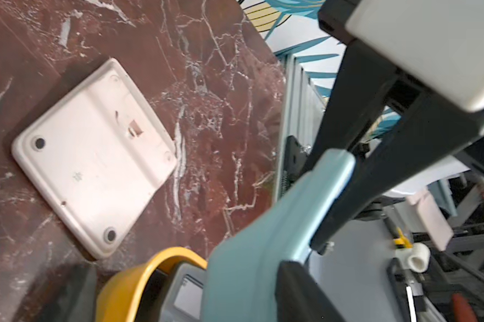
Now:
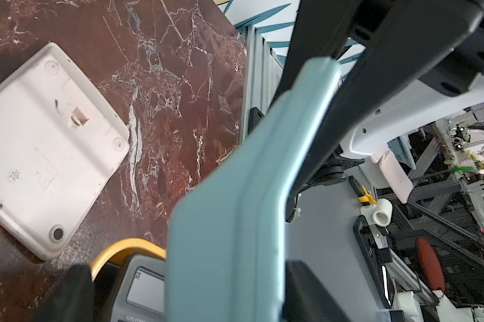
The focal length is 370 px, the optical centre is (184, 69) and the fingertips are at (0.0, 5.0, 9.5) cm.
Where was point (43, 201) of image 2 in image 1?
[100, 203]
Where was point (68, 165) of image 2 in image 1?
[123, 172]
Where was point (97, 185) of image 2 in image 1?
[147, 194]
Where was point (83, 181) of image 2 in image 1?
[135, 189]
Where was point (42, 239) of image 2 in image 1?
[97, 239]
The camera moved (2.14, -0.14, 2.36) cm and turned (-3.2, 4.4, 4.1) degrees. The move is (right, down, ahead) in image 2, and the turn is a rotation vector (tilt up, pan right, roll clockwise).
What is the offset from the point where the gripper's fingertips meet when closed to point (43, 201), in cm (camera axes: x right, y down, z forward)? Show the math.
In image 1: (100, 203)
Lens distortion: small
Without the rotation = (100, 203) rotated by (3.2, -4.4, -4.1) degrees = (81, 189)
Parallax in x = 81 - 43 = 38 px
Pixels from centre = 81 - 184 = -103 px
Depth = (focal length * move right - pixels from centre * move ahead) / parallax = (370 * 2.14 - (-103) * 2.36) / 38 = (791.8 - (-243.08)) / 38 = 1034.88 / 38 = 27.2 cm
Right of the camera: about -10.4 cm
Down from the camera: about 9.1 cm
Offset = (right, down, depth) - fingertips = (-10.4, 9.1, 27.2) - (0.0, 5.0, 9.5) = (-10.4, 4.1, 17.7) cm
Is that point where the fingertips would close? no
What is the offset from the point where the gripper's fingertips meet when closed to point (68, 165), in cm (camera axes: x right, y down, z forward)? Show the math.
In image 1: (123, 172)
Lens distortion: small
Without the rotation = (123, 172) rotated by (3.2, -4.4, -4.1) degrees = (101, 157)
Parallax in x = 101 - 68 = 33 px
Pixels from centre = 101 - 184 = -83 px
Depth = (focal length * move right - pixels from centre * move ahead) / parallax = (370 * 2.14 - (-83) * 2.36) / 33 = (791.8 - (-195.88)) / 33 = 987.68 / 33 = 29.9 cm
Right of the camera: about -9.4 cm
Down from the camera: about 7.3 cm
Offset = (right, down, depth) - fingertips = (-9.4, 7.3, 29.9) - (0.0, 5.0, 9.5) = (-9.4, 2.3, 20.4) cm
Is that point where the fingertips would close? no
